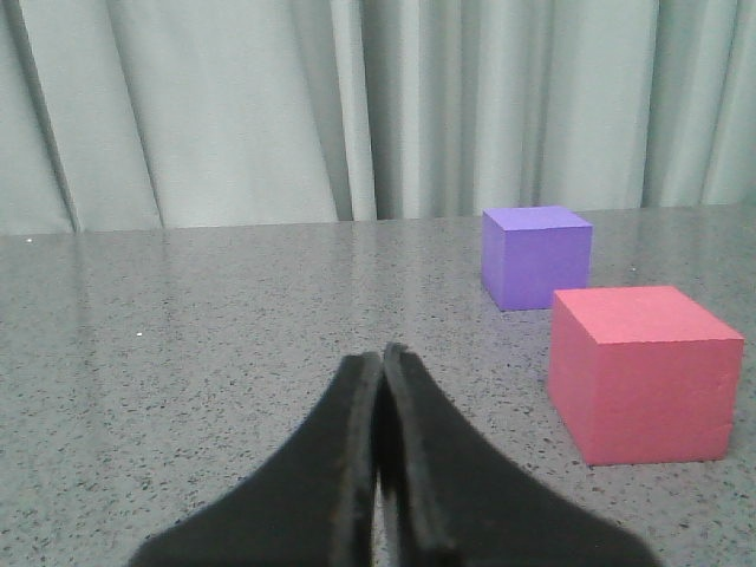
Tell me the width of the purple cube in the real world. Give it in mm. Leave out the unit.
79

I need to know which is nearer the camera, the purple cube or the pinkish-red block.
pinkish-red block

